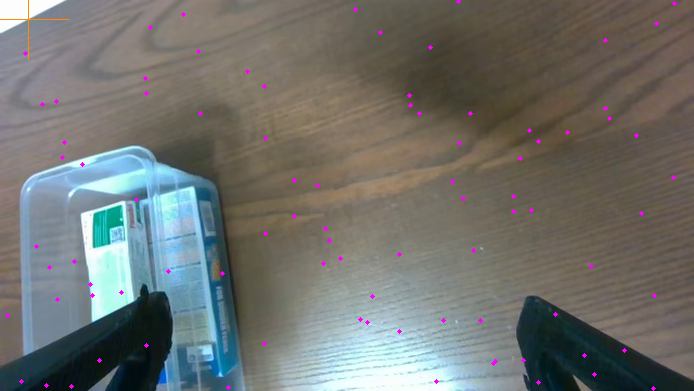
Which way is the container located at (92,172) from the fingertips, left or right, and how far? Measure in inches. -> Left: 8.1 in.
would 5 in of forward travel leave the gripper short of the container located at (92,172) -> Yes.
